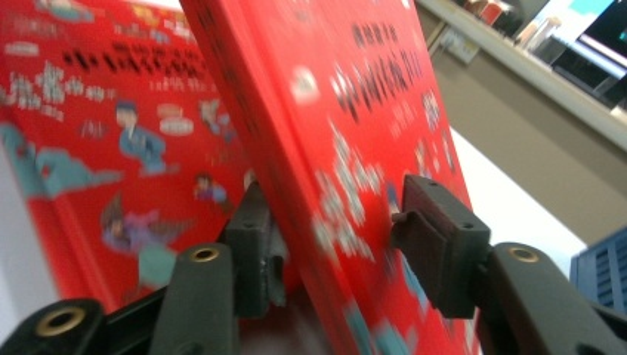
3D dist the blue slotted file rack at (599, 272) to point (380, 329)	11.6 inches
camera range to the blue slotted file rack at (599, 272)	10.9 inches
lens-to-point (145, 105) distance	6.3 inches
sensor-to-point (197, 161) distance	5.9 inches
